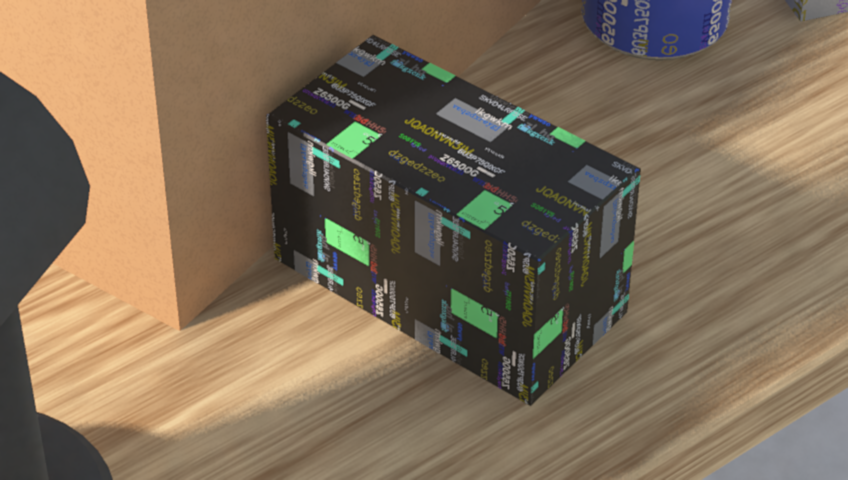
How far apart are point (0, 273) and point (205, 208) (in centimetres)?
19.8

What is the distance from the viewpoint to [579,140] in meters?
0.814

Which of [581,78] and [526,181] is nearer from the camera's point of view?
[526,181]

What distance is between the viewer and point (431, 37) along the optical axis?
0.925 m

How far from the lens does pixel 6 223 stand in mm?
633

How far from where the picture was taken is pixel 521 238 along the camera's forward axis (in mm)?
775

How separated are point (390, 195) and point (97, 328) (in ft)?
0.436

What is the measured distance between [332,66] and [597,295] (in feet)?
0.442

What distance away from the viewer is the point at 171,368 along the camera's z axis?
2.734ft

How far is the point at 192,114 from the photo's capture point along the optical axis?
0.792 meters

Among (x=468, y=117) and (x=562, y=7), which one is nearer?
(x=468, y=117)

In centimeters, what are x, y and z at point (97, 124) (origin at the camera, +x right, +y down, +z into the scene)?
(-11.9, -4.2, 79.9)

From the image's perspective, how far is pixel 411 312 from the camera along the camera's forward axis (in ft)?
2.739

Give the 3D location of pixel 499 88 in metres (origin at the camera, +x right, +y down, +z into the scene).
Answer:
(0.033, -0.066, 0.955)

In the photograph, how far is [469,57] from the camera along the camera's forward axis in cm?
96.3

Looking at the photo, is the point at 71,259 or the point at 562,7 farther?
the point at 562,7

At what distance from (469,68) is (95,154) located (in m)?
0.213

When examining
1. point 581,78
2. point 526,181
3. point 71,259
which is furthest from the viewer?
point 581,78

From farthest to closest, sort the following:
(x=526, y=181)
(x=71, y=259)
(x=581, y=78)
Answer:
(x=581, y=78) → (x=71, y=259) → (x=526, y=181)

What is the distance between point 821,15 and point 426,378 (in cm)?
28.5

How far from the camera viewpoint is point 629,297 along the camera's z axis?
862 mm

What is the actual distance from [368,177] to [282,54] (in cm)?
6.2

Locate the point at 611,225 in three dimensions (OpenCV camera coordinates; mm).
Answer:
(69, -5, 805)
